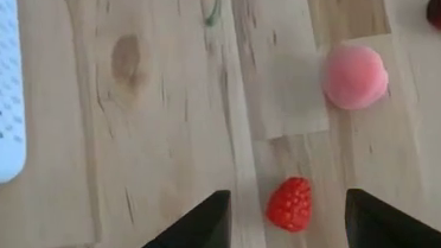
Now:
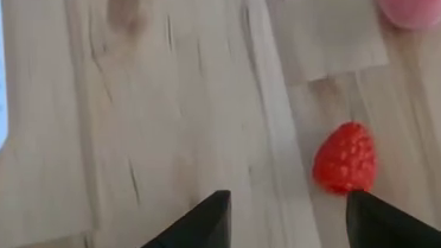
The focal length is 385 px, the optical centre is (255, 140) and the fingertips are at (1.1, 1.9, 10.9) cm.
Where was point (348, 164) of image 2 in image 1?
[291, 211]
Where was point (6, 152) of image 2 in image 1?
[24, 174]
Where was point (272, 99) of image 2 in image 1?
[240, 148]
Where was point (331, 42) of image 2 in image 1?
[288, 109]
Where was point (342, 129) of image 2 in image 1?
[289, 182]
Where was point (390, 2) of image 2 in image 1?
[332, 90]
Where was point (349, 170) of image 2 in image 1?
[291, 215]
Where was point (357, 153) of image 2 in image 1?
[298, 203]
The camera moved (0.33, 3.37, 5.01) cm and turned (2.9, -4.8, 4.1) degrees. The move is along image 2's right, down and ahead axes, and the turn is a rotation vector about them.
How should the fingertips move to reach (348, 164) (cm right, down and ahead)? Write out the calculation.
Match in image 1: (291, 211)
Lens distortion: small
Corrected for the turn = (291, 211) rotated by (-2.9, 4.8, -4.1) degrees = (330, 228)
Shift in y = 228 − 164 = 64 px
Pixels from centre = 228 − 140 = 88 px
Depth = (focal length × move down − pixels from centre × move ahead) / shift = (385 × 3.37 − 88 × 5.01) / 64 = (1297.45 − 440.88) / 64 = 856.57 / 64 = 13.4 cm
Right of the camera = (x − centre x) × depth / focal length = (348 − 255) × 13.4 / 385 = 3.2 cm
Down from the camera = (y − centre y) × depth / focal length = (164 − 140) × 13.4 / 385 = 0.8 cm
Offset = (right, down, depth) − fingertips = (3.2, 0.8, 13.4) − (1.1, 1.9, 10.9) = (2.1, -1.1, 2.5) cm
Between the fingers? no
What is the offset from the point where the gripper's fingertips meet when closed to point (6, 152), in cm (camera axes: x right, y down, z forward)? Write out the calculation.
Match in image 1: (24, 174)
Lens distortion: small
Corrected for the turn = (24, 174) rotated by (-2.9, 4.8, -4.1) degrees = (68, 207)
Shift in x = 68 − 6 = 62 px
Pixels from centre = 68 − 255 = -187 px
Depth = (focal length × move right − pixels from centre × move ahead) / shift = (385 × 0.33 − (-187) × 5.01) / 62 = (127.05 − (-936.87)) / 62 = 1063.92 / 62 = 17.2 cm
Right of the camera = (x − centre x) × depth / focal length = (6 − 255) × 17.2 / 385 = -11.1 cm
Down from the camera = (y − centre y) × depth / focal length = (152 − 140) × 17.2 / 385 = 0.5 cm
Offset = (right, down, depth) − fingertips = (-11.1, 0.5, 17.2) − (1.1, 1.9, 10.9) = (-12.2, -1.4, 6.3) cm
Between the fingers? no
